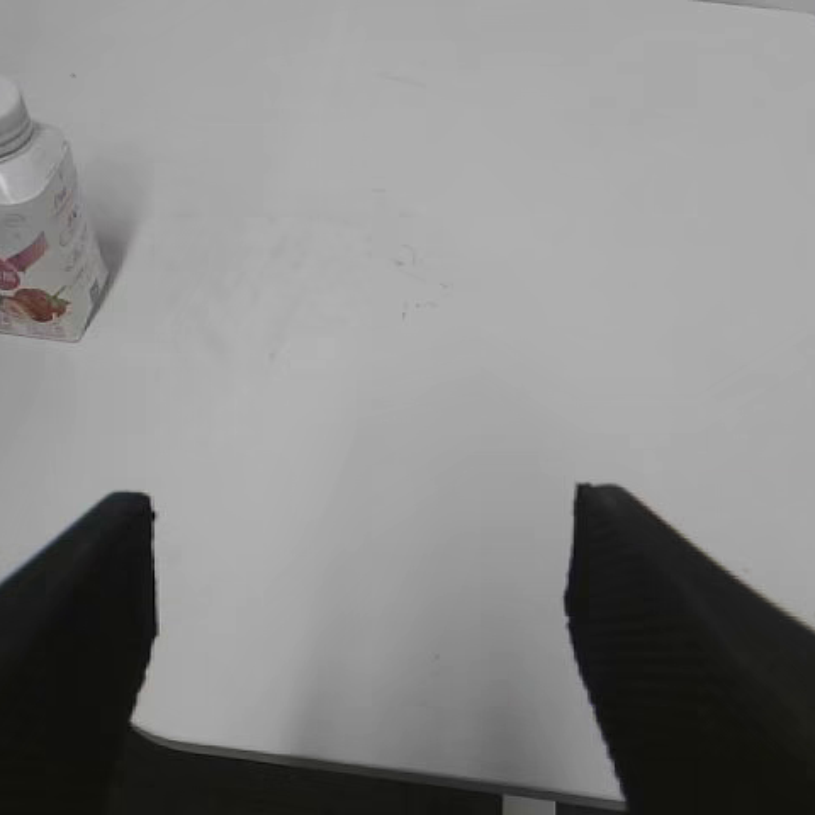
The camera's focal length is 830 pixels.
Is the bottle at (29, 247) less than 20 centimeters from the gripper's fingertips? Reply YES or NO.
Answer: NO
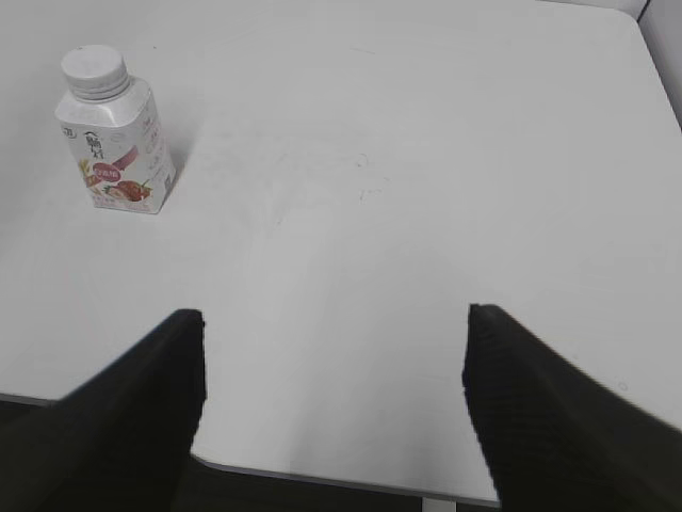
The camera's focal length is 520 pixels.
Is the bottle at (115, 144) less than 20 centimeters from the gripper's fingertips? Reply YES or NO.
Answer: NO
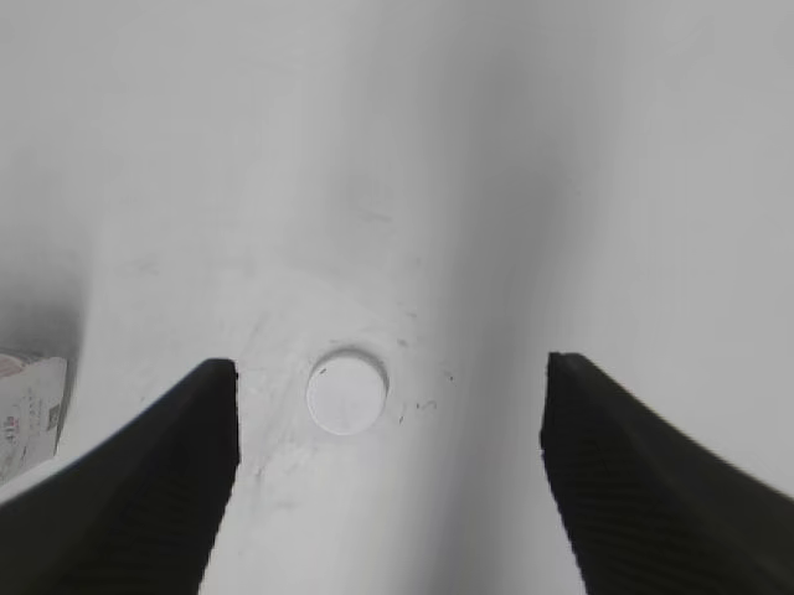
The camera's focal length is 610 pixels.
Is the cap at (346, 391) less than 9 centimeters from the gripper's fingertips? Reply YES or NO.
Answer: NO
